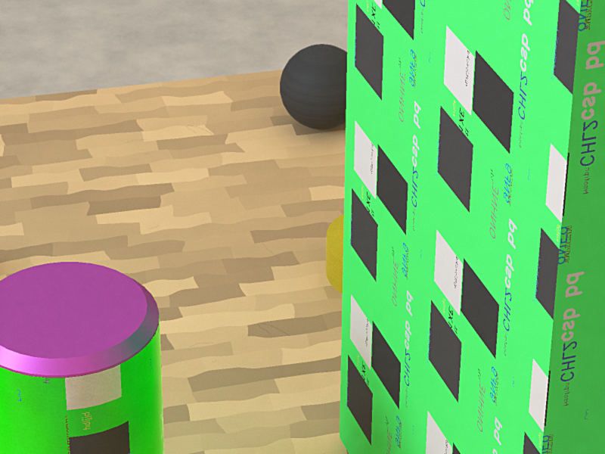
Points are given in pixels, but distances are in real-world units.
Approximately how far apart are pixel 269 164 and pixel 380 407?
0.264 meters

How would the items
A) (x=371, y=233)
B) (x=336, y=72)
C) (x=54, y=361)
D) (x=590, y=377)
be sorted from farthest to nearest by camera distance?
(x=336, y=72) → (x=371, y=233) → (x=54, y=361) → (x=590, y=377)

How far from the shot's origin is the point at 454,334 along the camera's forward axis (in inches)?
28.49

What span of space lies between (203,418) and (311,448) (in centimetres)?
4.8

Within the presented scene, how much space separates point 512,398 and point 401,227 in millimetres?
96

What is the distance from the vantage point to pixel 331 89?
1.055 m

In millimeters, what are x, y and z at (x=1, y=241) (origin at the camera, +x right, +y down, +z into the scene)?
(-140, 7, 995)

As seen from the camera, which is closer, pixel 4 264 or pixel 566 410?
pixel 566 410

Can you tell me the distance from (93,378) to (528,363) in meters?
0.150

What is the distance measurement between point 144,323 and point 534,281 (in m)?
0.151

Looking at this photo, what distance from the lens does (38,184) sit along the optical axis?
103.7cm

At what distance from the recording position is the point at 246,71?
9.020ft

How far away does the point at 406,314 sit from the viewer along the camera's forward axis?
767 mm

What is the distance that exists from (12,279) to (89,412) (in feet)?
0.200

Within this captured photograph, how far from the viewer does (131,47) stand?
280.2 centimetres

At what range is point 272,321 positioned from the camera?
37.10 inches

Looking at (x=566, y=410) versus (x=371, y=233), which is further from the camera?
(x=371, y=233)

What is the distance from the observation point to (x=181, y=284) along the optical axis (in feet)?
3.171

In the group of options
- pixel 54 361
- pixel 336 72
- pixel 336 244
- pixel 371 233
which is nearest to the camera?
pixel 54 361

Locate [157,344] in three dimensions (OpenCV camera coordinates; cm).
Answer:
(-5.0, 4.1, 74.0)

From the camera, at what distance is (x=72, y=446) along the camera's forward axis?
0.730 metres

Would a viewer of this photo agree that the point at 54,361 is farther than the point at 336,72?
No

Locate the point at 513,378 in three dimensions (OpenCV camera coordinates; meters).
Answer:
(0.067, 0.048, 0.679)
